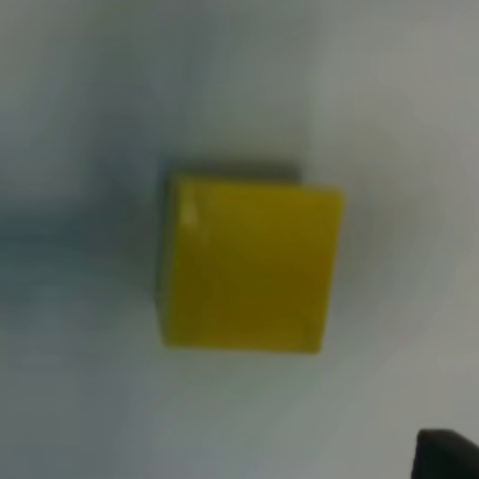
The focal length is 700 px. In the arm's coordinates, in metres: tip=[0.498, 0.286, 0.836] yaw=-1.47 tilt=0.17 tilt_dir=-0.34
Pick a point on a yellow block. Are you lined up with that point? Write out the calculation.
Yellow block: pixel (250, 265)
Going straight down, the gripper lands at: (148, 306)
Gap right in the picture ≈ 0.022 m
Gap up in the picture ≈ 0.022 m
Picture right, in the arm's axes = (cos(yaw), sin(yaw)) = (cos(-1.47), sin(-1.47)) = (0.101, -0.995)
Picture up, in the arm's axes = (-sin(yaw), cos(yaw)) = (0.995, 0.101)
Move = gap right · picture right + gap up · picture up = 0.022 · (0.101, -0.995) + 0.022 · (0.995, 0.101) = (0.024, -0.020) m
New position = tip + move = (0.498, 0.286) + (0.024, -0.020) = (0.522, 0.266) m
Distance to move = √(0.024² + (-0.020)²) = 0.031 m
Lined up (within 0.02 m)? 0.031 ≥ 0.02, so no
